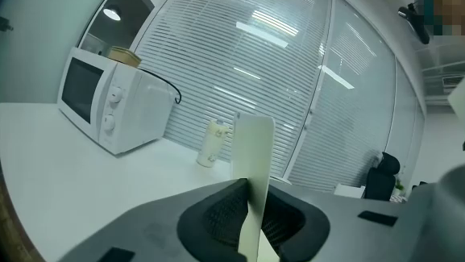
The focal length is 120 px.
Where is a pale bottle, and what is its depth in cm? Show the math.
Pixel: (213, 143)
Endpoints: (203, 140), (220, 148)
Size in the image = sqrt((220 - 203)^2 + (148 - 140)^2) = 19 px
Actual size: about 7.5 cm
Distance = focal length * actual size / size in the image = 120 * 7.5 / 19 = 47.4 cm
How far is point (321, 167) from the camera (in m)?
0.708
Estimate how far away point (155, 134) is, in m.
0.434
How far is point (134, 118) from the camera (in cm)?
27.6
